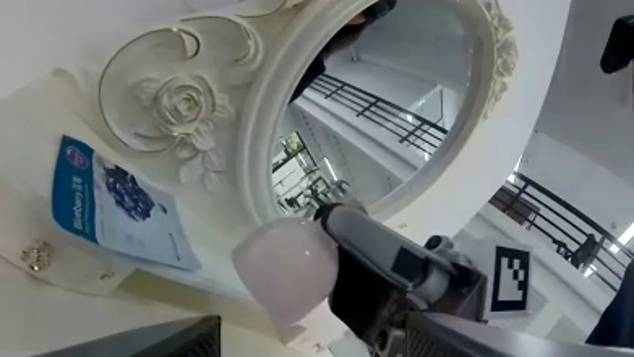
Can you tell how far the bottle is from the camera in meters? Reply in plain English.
From the viewpoint of this photo, the bottle is 0.158 m away.
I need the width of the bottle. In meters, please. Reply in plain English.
The bottle is roughly 0.069 m across.
